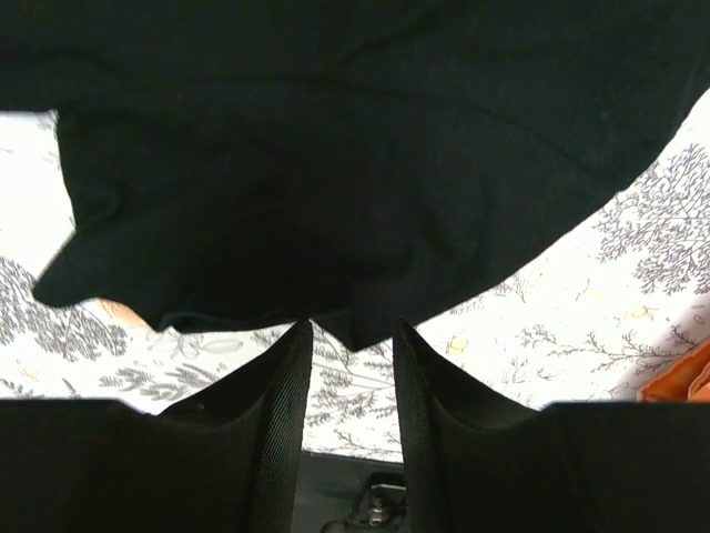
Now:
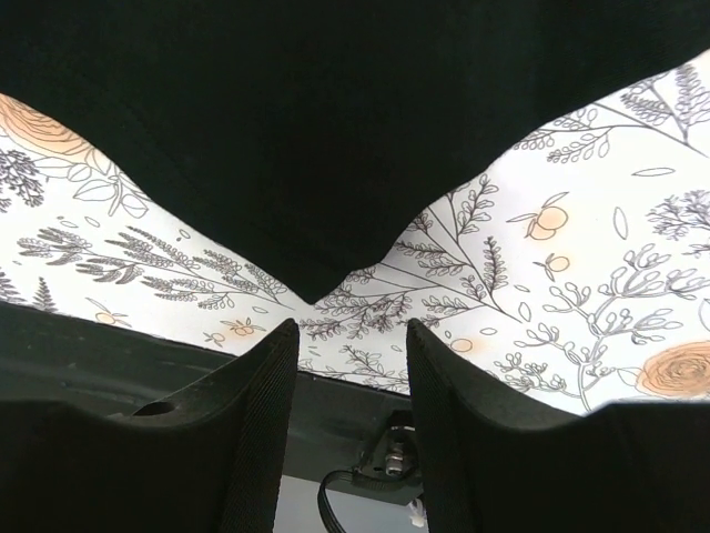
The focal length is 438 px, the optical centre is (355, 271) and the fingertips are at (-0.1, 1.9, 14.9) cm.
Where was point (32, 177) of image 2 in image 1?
[121, 338]
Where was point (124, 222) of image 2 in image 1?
[181, 362]
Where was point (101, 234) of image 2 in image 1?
[163, 370]
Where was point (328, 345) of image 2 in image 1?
[321, 430]
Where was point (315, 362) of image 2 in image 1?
[312, 443]
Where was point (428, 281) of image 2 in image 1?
[387, 383]
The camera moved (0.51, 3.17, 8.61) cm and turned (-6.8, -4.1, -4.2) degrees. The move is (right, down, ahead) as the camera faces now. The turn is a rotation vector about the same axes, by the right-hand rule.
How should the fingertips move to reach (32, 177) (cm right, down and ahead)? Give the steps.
Match in image 1: (121, 338)
Lens distortion: small
Corrected for the turn = (121, 338) rotated by (6.8, 4.1, 4.2) degrees = (159, 269)
Shift in x = 159 - 32 = 127 px
Pixels from centre = 159 - 355 = -196 px
Depth = (focal length * move right - pixels from centre * move ahead) / shift = (438 * 0.51 - (-196) * 8.61) / 127 = (223.38 - (-1687.56)) / 127 = 1910.94 / 127 = 15.0 cm
Right of the camera: about -11.2 cm
Down from the camera: about -3.3 cm
Offset = (right, down, depth) - fingertips = (-11.2, -3.3, 15.0) - (-0.1, 1.9, 14.9) = (-11.1, -5.2, 0.1) cm
Would closing now pinch that exact spot? no
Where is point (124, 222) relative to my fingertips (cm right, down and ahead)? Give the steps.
Match in image 1: (181, 362)
Lens distortion: small
Corrected for the turn = (181, 362) rotated by (6.8, 4.1, 4.2) degrees = (215, 296)
Shift in x = 215 - 124 = 91 px
Pixels from centre = 215 - 355 = -140 px
Depth = (focal length * move right - pixels from centre * move ahead) / shift = (438 * 0.51 - (-140) * 8.61) / 91 = (223.38 - (-1205.4)) / 91 = 1428.78 / 91 = 15.7 cm
Right of the camera = (x - centre x) * depth / focal length = (124 - 355) * 15.7 / 438 = -8.3 cm
Down from the camera = (y - centre y) * depth / focal length = (222 - 271) * 15.7 / 438 = -1.8 cm
Offset = (right, down, depth) - fingertips = (-8.3, -1.8, 15.7) - (-0.1, 1.9, 14.9) = (-8.2, -3.7, 0.8) cm
Would closing now pinch that exact spot? no
